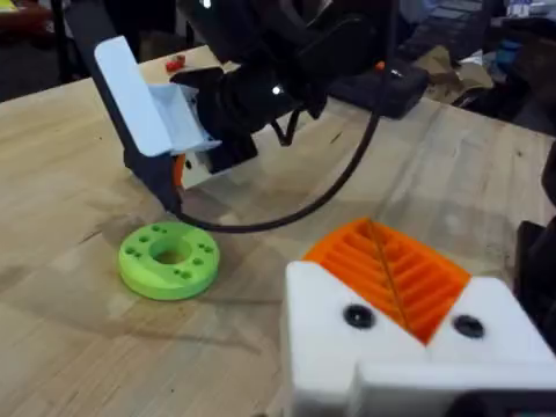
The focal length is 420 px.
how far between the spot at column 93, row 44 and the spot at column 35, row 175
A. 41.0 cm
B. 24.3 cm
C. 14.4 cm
B.
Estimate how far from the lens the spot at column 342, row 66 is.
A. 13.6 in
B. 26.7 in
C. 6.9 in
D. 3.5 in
A.
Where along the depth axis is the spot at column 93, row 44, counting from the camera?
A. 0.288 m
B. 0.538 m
A.
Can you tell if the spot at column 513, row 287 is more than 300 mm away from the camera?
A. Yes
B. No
A.
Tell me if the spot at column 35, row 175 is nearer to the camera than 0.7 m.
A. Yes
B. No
A.
